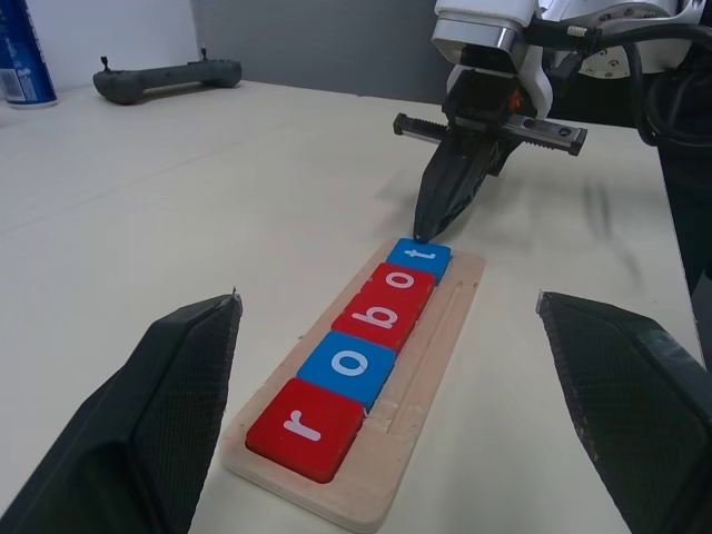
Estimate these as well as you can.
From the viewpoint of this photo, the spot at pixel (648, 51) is 26.3 cm away.
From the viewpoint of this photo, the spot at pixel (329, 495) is 13.2 cm away.
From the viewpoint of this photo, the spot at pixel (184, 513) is 7.0 cm away.
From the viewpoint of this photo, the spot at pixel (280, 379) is 17.2 cm away.
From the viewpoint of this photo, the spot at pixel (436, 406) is 16.8 cm away.
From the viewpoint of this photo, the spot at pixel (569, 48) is 21.5 cm away.
